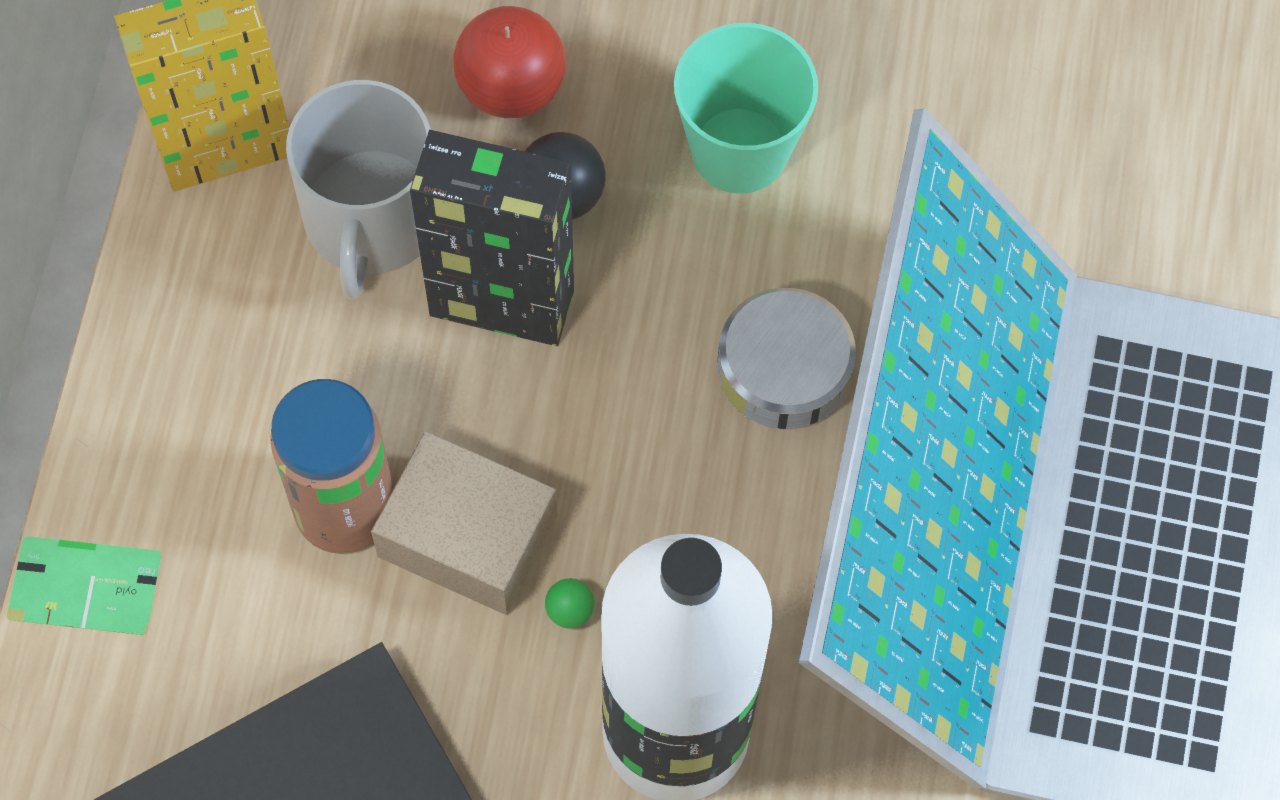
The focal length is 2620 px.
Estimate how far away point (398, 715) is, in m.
1.530
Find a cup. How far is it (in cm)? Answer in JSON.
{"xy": [744, 103], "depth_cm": 171.1}
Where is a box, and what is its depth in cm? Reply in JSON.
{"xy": [465, 522], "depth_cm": 155.8}
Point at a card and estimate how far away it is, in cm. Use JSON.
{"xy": [84, 585], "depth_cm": 159.2}
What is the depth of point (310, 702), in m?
1.532
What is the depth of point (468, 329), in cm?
166.0
